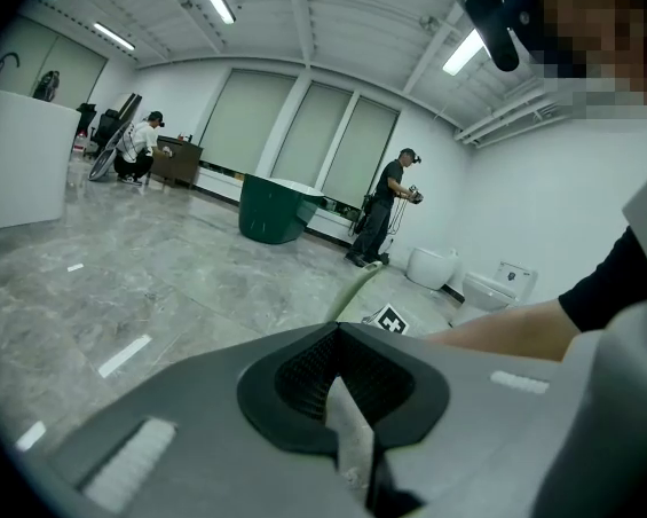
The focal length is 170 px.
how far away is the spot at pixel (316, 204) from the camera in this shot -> 1943 millimeters.
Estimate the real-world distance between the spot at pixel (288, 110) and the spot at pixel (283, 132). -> 398 millimeters.
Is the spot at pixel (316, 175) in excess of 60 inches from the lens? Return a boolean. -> True
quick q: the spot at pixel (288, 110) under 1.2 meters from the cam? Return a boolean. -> False
